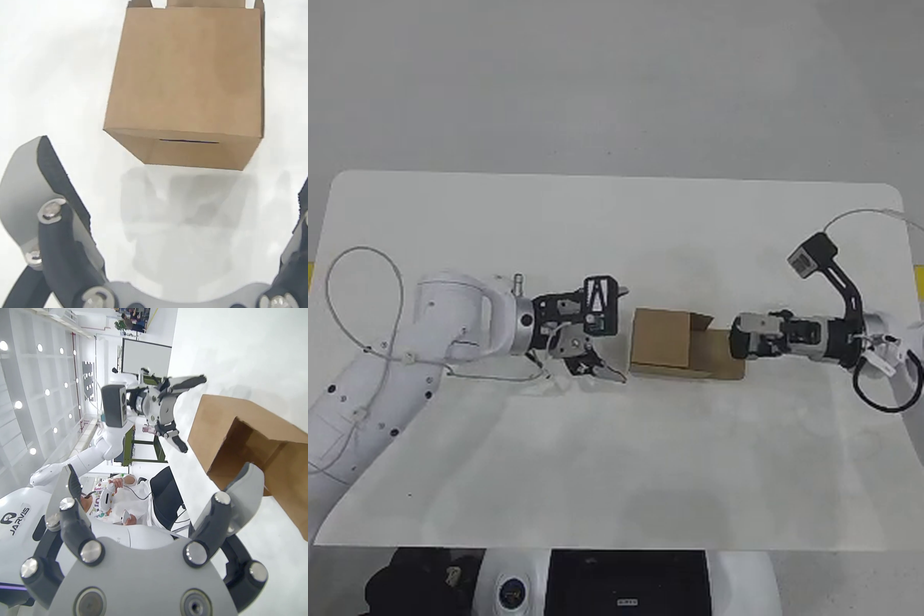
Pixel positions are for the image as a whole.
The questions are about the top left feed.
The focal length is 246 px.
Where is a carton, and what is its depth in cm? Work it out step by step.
Position in the image: (189, 74)
Opposite edges: (113, 74), (263, 77)
Size in the image = √((263 - 113)² + (77 - 74)²) = 150 px
Real size ≈ 8.2 cm
Depth = focal length · real size / size in the image = 246 · 8.2 / 150 = 13.4 cm
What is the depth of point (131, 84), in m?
0.133
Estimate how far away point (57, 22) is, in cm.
25.6
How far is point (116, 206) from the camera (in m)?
0.193
